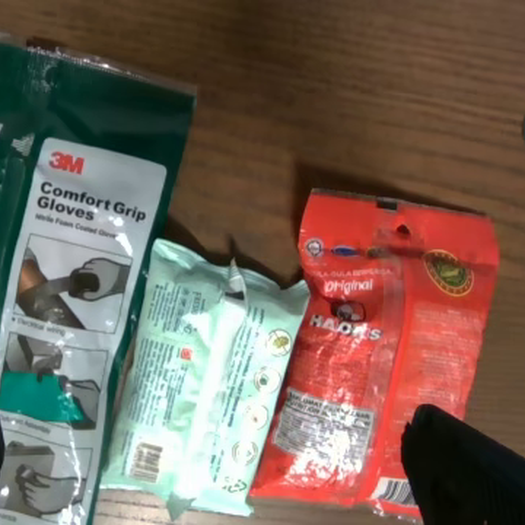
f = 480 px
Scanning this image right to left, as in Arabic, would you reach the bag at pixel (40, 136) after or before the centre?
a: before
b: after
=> b
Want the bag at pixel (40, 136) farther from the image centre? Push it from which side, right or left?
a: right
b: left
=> a
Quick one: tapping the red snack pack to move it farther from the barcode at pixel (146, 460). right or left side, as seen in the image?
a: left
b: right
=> a
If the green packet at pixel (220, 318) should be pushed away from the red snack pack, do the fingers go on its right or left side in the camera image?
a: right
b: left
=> a
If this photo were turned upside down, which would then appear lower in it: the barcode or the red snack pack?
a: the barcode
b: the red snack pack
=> b
